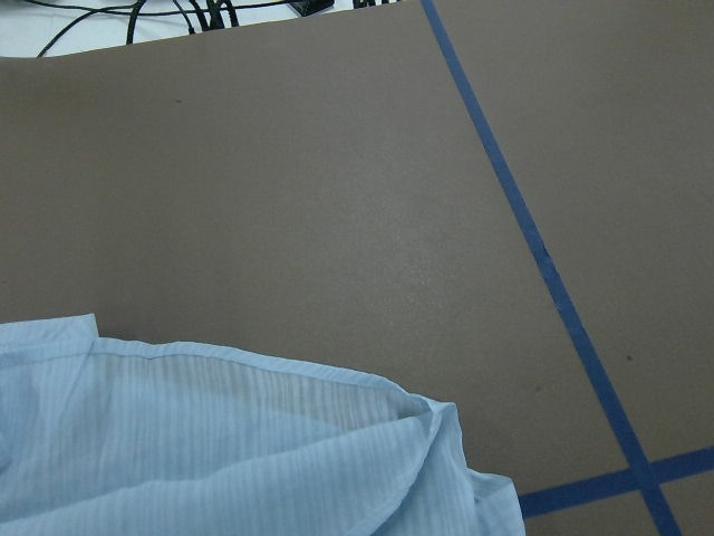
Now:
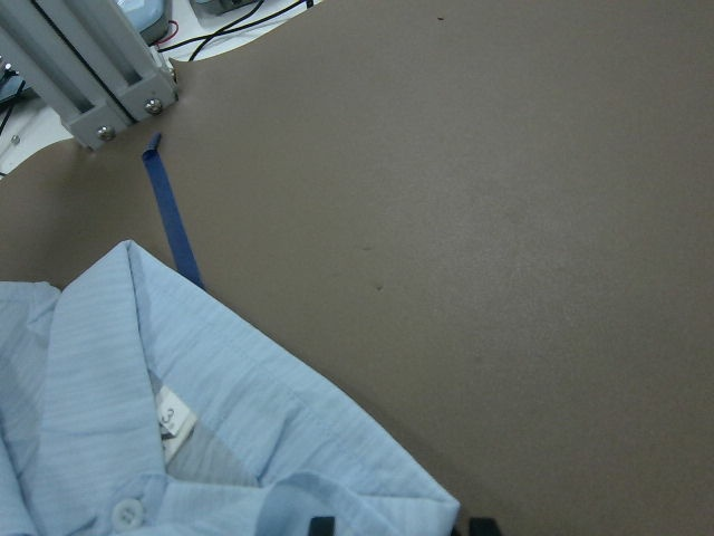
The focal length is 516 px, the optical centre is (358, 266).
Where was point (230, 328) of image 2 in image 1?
out of view
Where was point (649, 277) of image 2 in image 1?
[147, 333]
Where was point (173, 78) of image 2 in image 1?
out of view
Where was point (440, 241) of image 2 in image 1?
[60, 265]
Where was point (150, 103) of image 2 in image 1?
out of view
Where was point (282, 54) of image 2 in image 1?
[68, 77]
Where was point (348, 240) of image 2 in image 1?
[11, 242]
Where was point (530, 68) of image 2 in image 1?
[199, 165]
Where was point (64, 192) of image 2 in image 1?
out of view
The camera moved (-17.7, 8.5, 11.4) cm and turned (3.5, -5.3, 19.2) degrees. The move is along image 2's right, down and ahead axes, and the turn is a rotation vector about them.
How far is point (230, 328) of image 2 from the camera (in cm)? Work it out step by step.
Same point in image 1: out of view, so can't triangulate
Depth ≈ 22.4 cm
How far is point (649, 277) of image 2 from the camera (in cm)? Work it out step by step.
Same point in image 1: (147, 333)
Lens distortion: small
With the camera's turn undone = (147, 333) rotated by (-3.5, 5.3, -19.2) degrees = (235, 419)
Disparity in x = 235 − 649 = -414 px
Pixels from centre = 235 − 358 = -123 px
Depth = (focal length × move right − pixels from centre × move ahead) / disparity = (516 × (-17.7) − (-123) × 11.4) / (-414) = (-9133.2 − (-1402.2)) / (-414) = -7731 / (-414) = 18.7 cm
